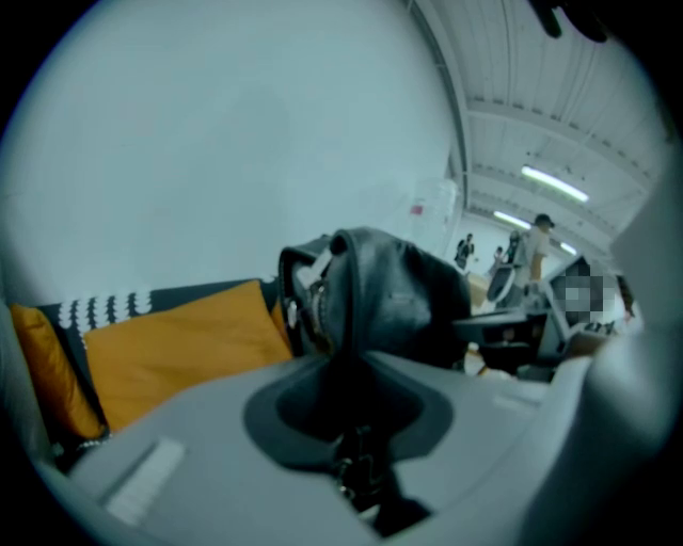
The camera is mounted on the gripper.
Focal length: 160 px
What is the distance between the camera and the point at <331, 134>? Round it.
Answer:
48 centimetres
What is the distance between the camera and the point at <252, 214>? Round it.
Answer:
42 centimetres
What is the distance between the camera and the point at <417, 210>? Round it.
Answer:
88 centimetres
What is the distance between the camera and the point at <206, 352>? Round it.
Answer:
26 centimetres
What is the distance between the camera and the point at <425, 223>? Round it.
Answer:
86 centimetres
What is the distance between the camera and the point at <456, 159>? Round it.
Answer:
222 centimetres
